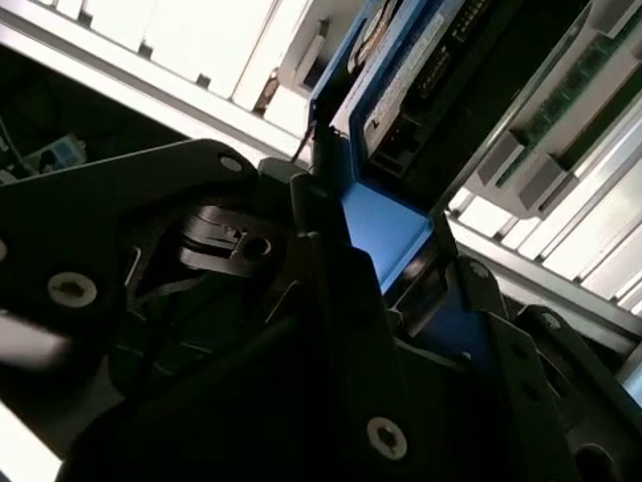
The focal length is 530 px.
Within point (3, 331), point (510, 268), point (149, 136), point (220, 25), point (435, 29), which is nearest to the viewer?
point (3, 331)

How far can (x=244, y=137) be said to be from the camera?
35.6 cm

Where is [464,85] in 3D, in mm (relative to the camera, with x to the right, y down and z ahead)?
(33, -36, 120)

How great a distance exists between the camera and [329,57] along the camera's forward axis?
312mm

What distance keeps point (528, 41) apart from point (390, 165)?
0.134ft

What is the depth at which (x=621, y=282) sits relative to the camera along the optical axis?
40.8 cm

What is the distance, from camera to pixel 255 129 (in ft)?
1.151

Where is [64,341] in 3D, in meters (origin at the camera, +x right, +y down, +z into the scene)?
(-0.031, 0.012, 0.063)

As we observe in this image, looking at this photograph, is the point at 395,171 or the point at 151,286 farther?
the point at 395,171

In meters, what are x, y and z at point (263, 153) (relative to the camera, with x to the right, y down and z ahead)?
(-0.039, -0.060, 0.360)

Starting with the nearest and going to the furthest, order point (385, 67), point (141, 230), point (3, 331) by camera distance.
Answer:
point (3, 331), point (141, 230), point (385, 67)

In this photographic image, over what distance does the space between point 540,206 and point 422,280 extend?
0.820 ft

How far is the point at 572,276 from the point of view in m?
0.407

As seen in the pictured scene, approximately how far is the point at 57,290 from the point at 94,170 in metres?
0.029

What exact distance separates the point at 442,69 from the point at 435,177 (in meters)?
0.025

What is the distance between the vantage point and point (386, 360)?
0.254ft

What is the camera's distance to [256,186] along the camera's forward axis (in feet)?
0.368

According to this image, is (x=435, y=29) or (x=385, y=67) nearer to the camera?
(x=435, y=29)

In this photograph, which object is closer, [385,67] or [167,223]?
[167,223]

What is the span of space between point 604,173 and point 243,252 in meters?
0.332

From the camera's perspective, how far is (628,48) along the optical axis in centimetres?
30.4

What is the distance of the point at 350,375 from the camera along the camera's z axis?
0.235 ft

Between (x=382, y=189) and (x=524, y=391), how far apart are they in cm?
5.8
